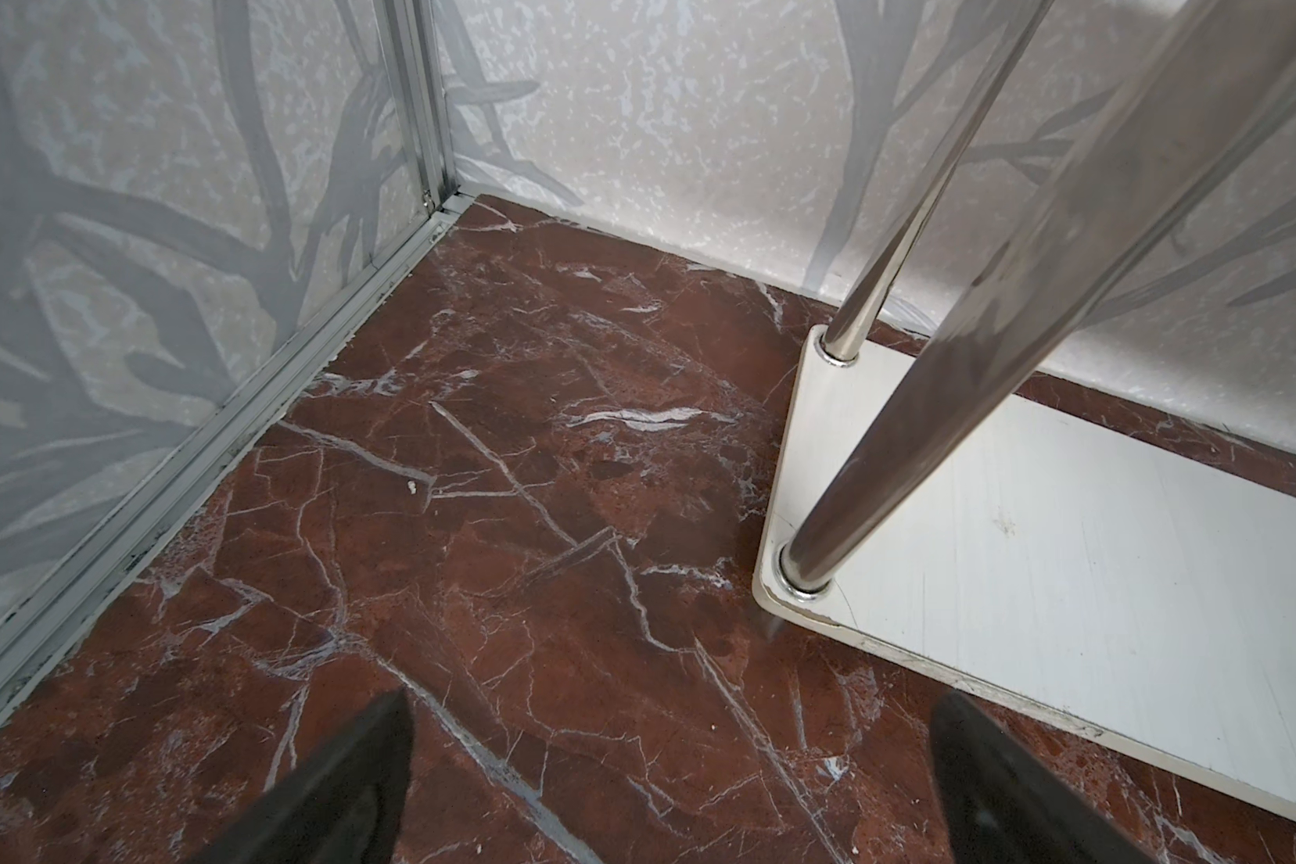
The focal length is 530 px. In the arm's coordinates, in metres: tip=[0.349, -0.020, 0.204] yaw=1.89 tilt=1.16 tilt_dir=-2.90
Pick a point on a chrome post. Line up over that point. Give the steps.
Chrome post: pixel (1276, 22)
Going straight down, the gripper lands at: (590, 829)
Error right in the picture ≈ 0.077 m
Error up in the picture ≈ 0.076 m
Picture right, in the arm's axes = (cos(yaw), sin(yaw)) = (cos(1.89), sin(1.89)) = (-0.314, 0.949)
Picture up, in the arm's axes = (-sin(yaw), cos(yaw)) = (-0.949, -0.314)
Move = error right × picture right + error up × picture up = 0.077 × (-0.314, 0.949) + 0.076 × (-0.949, -0.314) = (-0.096, 0.049) m
Goal = tip + move = (0.349, -0.020) + (-0.096, 0.049) = (0.253, 0.029) m
Distance to move = √((-0.096)² + 0.049²) = 0.108 m
Already lined up (within 0.02 m)? 0.108 ≥ 0.02, so no
